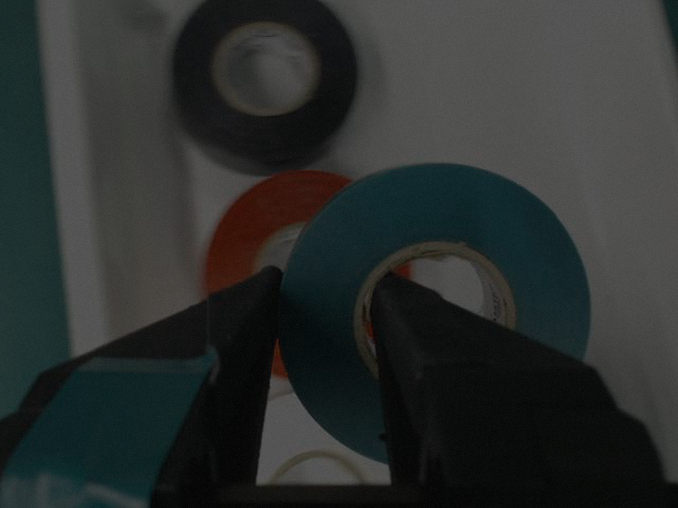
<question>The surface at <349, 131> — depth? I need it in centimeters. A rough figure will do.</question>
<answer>Estimated at 27 centimetres.</answer>
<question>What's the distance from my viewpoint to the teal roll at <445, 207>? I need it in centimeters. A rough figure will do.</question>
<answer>It's about 16 centimetres away.</answer>
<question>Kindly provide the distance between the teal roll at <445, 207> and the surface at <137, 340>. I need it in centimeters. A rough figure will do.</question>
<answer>About 8 centimetres apart.</answer>
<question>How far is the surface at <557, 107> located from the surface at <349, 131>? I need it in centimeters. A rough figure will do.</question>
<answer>I'd say 9 centimetres.</answer>
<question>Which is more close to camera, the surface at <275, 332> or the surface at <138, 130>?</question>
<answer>The surface at <275, 332> is the nearer one.</answer>
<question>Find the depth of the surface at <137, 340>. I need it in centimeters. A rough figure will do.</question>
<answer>It's about 10 centimetres away.</answer>
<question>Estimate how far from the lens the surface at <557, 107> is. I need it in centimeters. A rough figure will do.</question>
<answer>Close to 29 centimetres.</answer>
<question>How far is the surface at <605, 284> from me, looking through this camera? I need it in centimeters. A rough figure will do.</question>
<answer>Depth: 28 centimetres.</answer>
